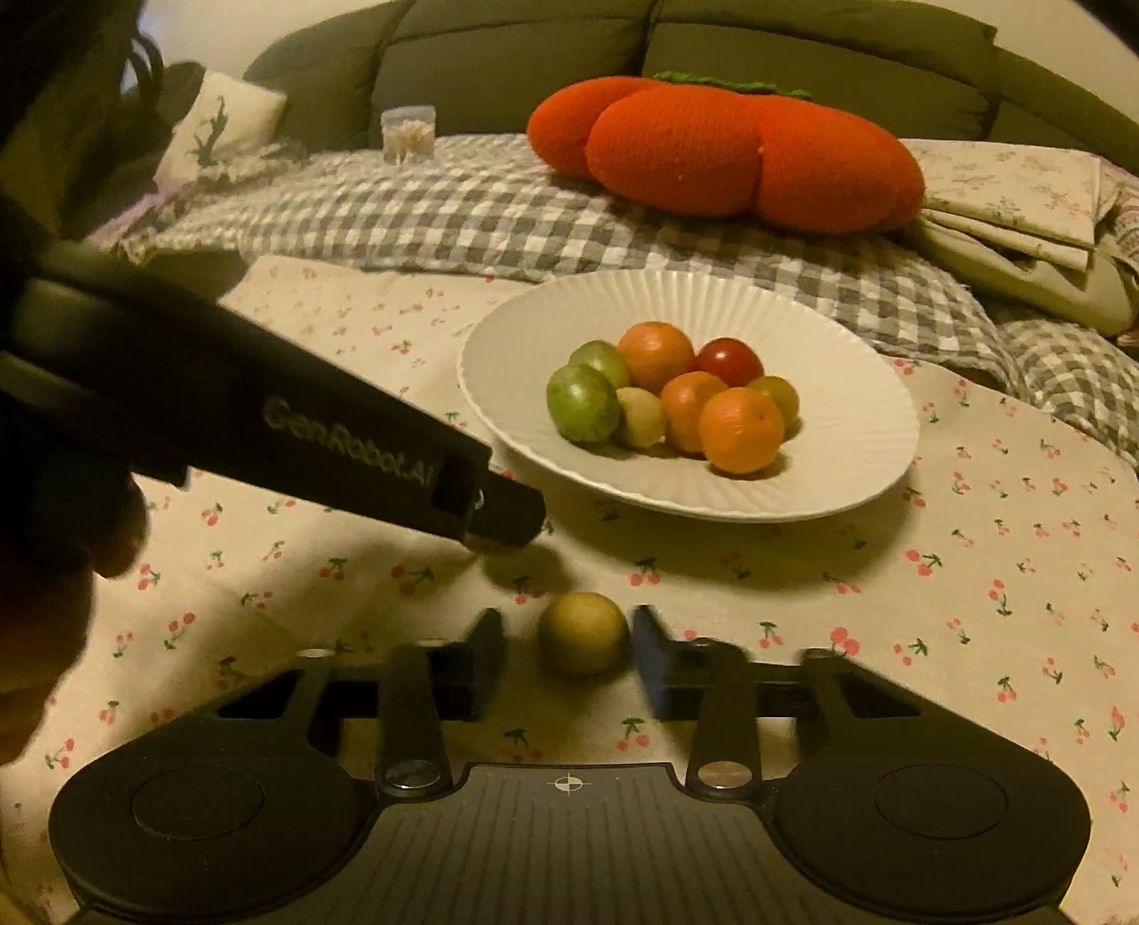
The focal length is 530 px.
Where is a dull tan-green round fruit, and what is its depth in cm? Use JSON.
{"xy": [642, 425], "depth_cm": 21.2}
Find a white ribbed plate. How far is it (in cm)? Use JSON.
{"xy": [856, 445], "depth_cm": 20.5}
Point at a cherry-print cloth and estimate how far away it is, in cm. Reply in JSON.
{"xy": [987, 585], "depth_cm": 17.9}
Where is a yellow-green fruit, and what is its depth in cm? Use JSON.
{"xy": [583, 630], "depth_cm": 14.6}
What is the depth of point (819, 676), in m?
0.079
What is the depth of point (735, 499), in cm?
17.7
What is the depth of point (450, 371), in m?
0.282
